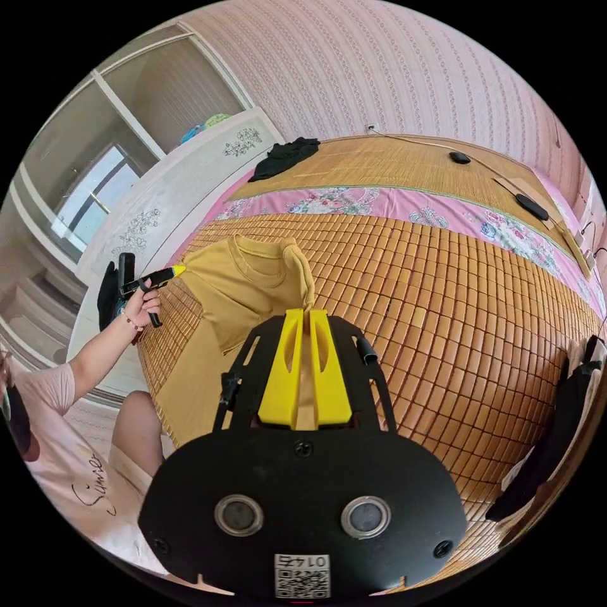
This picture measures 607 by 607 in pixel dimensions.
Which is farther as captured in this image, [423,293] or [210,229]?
[210,229]

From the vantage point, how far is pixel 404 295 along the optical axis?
10.73 inches

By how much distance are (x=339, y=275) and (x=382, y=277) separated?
83 millimetres

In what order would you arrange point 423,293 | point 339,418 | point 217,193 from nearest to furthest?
point 339,418 → point 423,293 → point 217,193

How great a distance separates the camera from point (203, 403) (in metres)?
0.321

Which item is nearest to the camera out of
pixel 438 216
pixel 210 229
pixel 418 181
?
pixel 438 216

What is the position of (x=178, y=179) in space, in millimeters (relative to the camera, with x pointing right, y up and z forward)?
(-746, 770, 711)

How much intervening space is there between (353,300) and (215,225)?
2.676ft

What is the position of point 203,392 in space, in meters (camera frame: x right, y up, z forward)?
(-0.226, -0.184, 0.333)

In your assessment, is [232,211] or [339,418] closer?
[339,418]

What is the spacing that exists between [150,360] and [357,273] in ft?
2.402

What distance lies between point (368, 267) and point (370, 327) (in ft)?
0.403

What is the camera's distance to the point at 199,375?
36.1 centimetres

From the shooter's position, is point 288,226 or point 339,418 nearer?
point 339,418

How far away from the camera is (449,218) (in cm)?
29.9

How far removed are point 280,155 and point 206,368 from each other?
47.35 inches

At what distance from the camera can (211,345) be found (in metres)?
0.387

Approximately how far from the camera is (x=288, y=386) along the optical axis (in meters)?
0.070

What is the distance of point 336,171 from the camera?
0.583 meters

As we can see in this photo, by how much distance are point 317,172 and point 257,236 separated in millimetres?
423

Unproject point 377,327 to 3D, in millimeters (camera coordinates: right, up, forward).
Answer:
(114, -28, 268)

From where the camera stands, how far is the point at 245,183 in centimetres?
94.7

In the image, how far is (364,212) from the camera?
1.322 feet
